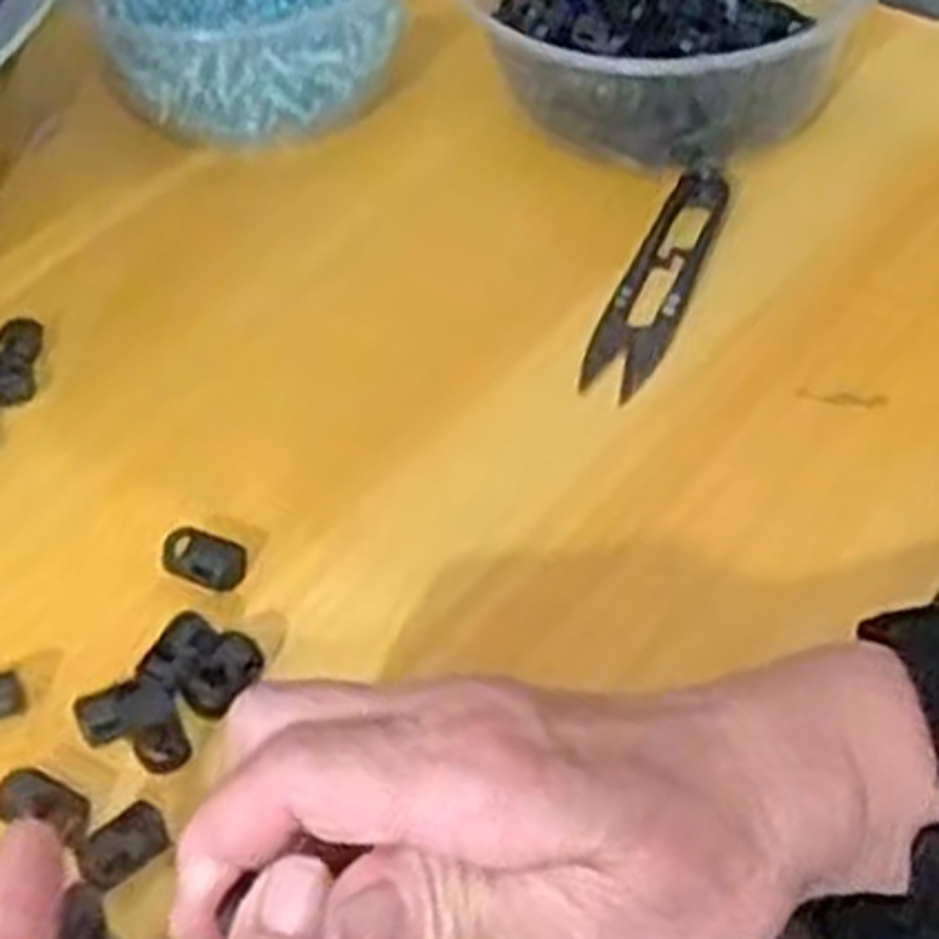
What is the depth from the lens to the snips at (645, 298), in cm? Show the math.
Edge pixels: (703, 163), (586, 394)
Real span parallel to the image plane: about 7.9 cm
Apparent span = sqrt((703 - 586)^2 + (394 - 163)^2) = 259 px
Focal length: about 1640 px
Depth = focal length * real span / apparent span = 1640 * 7.9 / 259 = 50.0 cm
